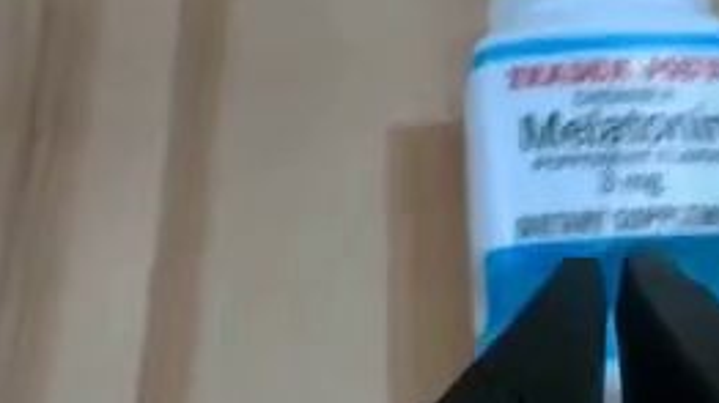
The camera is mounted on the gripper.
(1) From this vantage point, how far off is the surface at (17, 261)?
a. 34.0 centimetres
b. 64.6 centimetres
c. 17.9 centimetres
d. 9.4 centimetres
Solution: c. 17.9 centimetres
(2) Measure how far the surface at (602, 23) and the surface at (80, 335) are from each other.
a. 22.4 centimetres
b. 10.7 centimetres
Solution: b. 10.7 centimetres
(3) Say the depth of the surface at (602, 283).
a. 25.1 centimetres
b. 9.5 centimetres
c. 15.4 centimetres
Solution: b. 9.5 centimetres
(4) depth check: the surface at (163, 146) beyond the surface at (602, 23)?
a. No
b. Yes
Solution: b. Yes
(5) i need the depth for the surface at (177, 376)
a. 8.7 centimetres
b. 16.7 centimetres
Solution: b. 16.7 centimetres
